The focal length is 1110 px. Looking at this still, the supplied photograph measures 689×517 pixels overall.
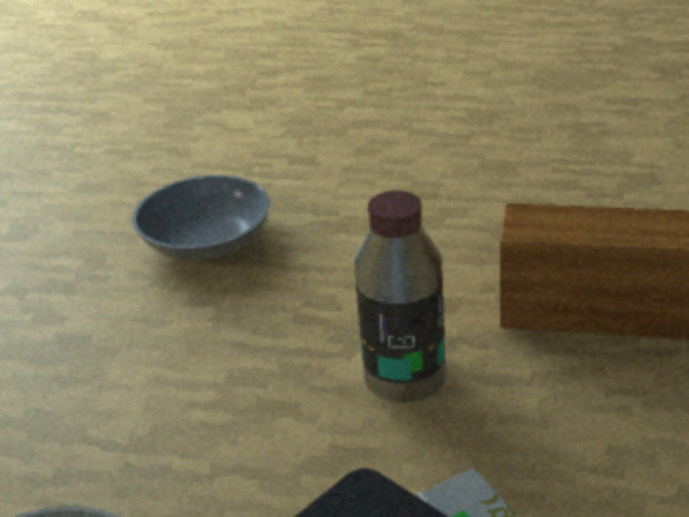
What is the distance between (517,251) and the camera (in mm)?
688

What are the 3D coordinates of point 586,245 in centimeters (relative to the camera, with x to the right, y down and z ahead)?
(14.7, -0.8, 67.6)

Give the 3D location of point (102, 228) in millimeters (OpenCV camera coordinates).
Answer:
(-187, -23, 864)

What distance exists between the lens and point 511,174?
88.6cm

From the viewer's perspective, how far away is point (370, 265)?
629 mm

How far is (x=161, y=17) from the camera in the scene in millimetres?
1225

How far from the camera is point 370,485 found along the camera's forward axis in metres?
0.466

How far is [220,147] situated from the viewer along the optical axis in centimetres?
96.1

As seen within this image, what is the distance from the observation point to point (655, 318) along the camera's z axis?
2.282 ft

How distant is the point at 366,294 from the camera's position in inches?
25.12

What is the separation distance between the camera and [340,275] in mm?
788

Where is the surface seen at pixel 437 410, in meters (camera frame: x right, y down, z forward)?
(0.056, 0.090, 0.665)
